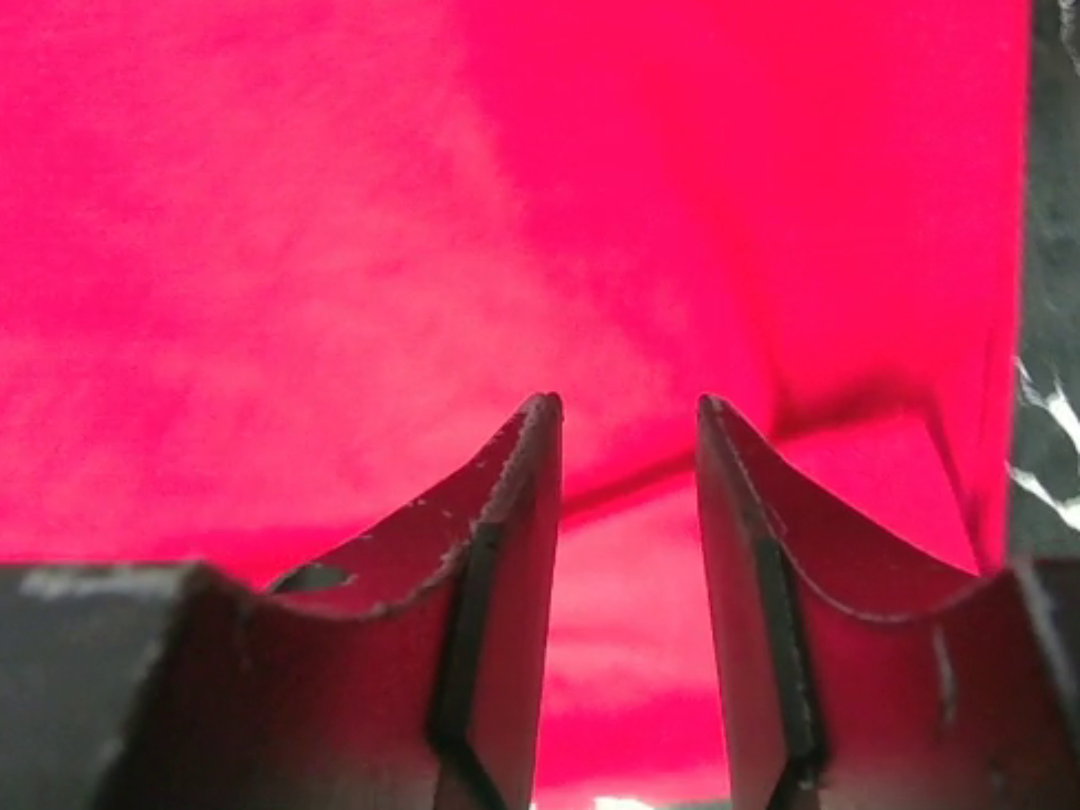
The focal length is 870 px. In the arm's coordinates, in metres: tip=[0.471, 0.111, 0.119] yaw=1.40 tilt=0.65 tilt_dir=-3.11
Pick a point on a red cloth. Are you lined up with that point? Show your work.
Red cloth: at (355, 122)
Where the gripper would land if lowered straight down: (679, 289)
Error right in the picture ≈ -0.091 m
Error up in the picture ≈ 0.047 m
Picture right, in the arm's axes = (cos(yaw), sin(yaw)) = (cos(1.40), sin(1.40)) = (0.170, 0.985)
Picture up, in the arm's axes = (-sin(yaw), cos(yaw)) = (-0.985, 0.170)
Move = error right × picture right + error up × picture up = -0.091 × (0.170, 0.985) + 0.047 × (-0.985, 0.170) = (-0.062, -0.082) m
Target = tip + move = (0.471, 0.111) + (-0.062, -0.082) = (0.409, 0.029) m
Distance to move = √((-0.062)² + (-0.082)²) = 0.103 m
Lined up (within 0.02 m)? 0.103 ≥ 0.02, so no
